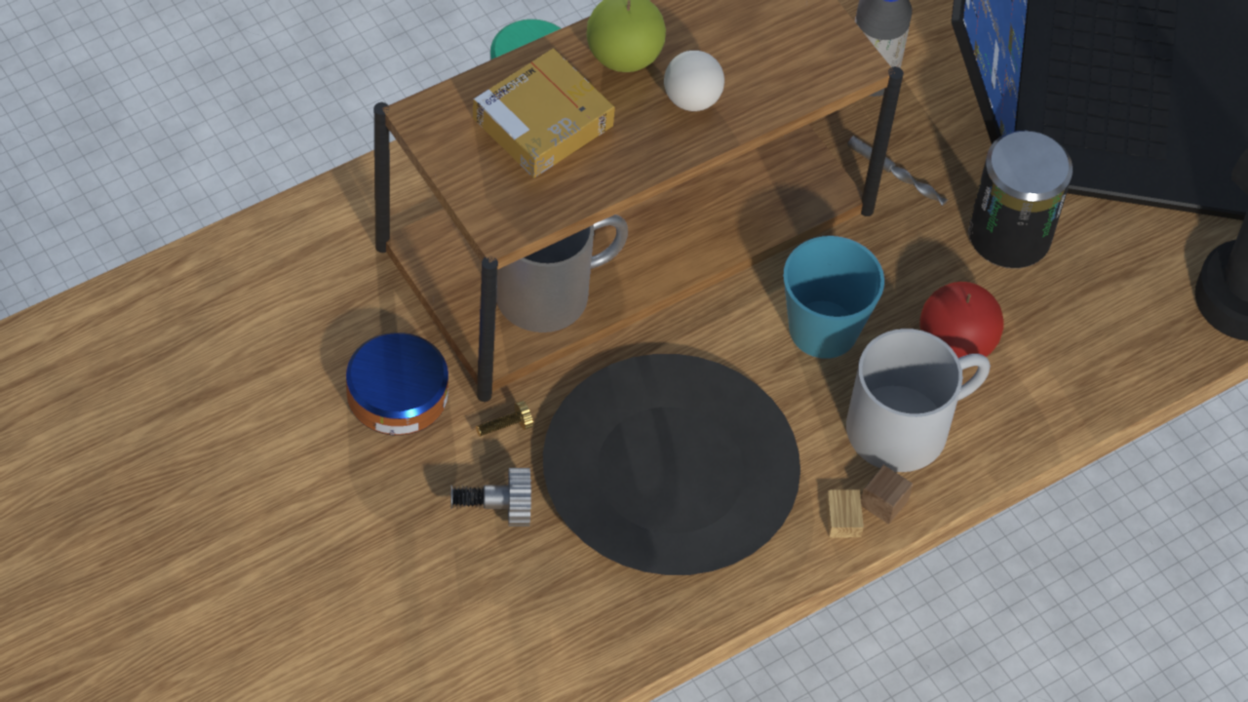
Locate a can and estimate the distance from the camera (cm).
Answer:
(1020,199), 269.5 cm

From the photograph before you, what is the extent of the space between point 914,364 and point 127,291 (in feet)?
2.200

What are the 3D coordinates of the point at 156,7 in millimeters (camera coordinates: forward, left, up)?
(3813, 559, 411)

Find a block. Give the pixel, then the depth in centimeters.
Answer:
[844,513], 262.1 centimeters

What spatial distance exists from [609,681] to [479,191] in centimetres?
40.4

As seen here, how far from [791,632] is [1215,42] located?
840mm

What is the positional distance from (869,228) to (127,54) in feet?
4.215

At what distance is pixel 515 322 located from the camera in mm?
2700

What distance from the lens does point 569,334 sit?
2.702 m

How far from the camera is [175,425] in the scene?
2648mm

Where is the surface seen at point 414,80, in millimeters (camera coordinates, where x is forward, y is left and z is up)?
(3776, 248, 320)

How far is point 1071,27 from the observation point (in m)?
2.920

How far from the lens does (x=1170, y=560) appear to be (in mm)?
3481

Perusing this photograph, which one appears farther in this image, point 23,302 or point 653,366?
point 23,302

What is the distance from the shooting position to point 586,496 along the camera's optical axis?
2.622m

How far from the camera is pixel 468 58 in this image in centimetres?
379.9

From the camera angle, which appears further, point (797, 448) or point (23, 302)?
point (23, 302)

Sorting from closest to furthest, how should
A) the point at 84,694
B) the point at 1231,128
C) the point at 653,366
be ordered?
the point at 84,694 < the point at 653,366 < the point at 1231,128

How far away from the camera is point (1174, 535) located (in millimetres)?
3498
